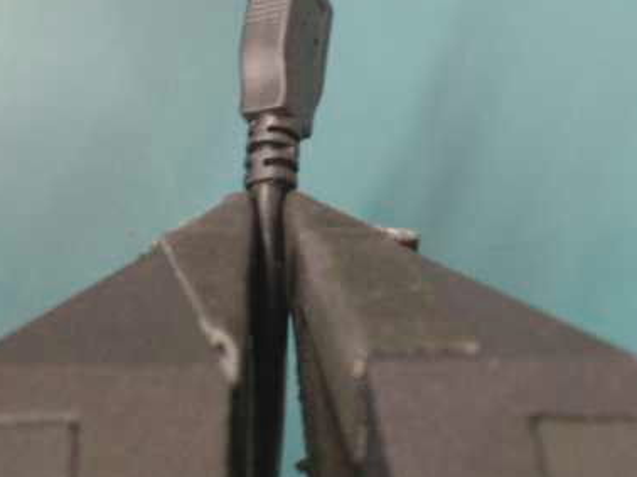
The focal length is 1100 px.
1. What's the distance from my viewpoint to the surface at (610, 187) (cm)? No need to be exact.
24 centimetres
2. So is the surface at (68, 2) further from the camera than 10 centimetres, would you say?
Yep
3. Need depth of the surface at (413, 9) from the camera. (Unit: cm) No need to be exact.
24 centimetres
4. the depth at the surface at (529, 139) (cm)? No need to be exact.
24 centimetres
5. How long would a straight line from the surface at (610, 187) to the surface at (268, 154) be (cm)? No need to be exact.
11 centimetres
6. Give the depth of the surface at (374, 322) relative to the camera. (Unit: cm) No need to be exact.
9 centimetres
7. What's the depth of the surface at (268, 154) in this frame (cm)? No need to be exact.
15 centimetres
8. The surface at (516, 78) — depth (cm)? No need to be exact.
24 centimetres
